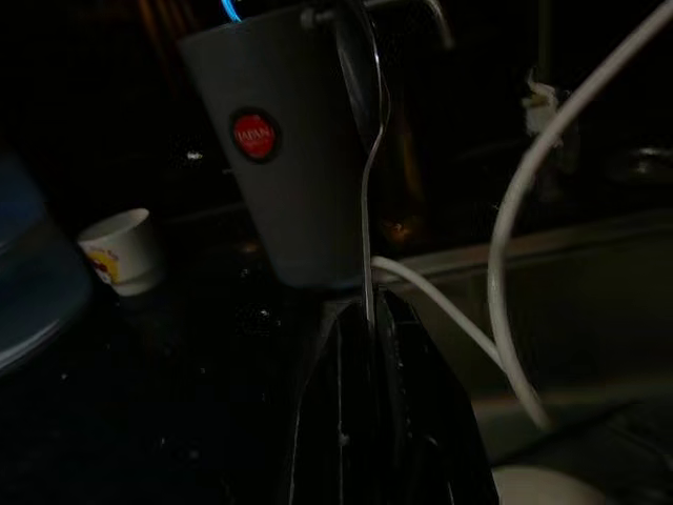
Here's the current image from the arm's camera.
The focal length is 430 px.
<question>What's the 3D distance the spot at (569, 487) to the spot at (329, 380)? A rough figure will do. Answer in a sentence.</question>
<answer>Going straight from the spot at (569, 487) to the spot at (329, 380) covers 41 centimeters.</answer>
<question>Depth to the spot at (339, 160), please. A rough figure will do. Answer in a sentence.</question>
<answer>The spot at (339, 160) appears at a camera distance of 39 centimeters.</answer>
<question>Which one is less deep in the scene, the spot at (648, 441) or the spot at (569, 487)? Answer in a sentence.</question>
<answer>Of the two, the spot at (648, 441) and the spot at (569, 487), the one nearest the camera is the spot at (569, 487).</answer>
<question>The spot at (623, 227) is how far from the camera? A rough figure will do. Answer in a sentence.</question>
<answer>Looking through the camera, the spot at (623, 227) is about 42 centimeters away.</answer>
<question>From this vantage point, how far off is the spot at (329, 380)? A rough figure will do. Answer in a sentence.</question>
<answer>The spot at (329, 380) sits 7 centimeters from the camera.</answer>
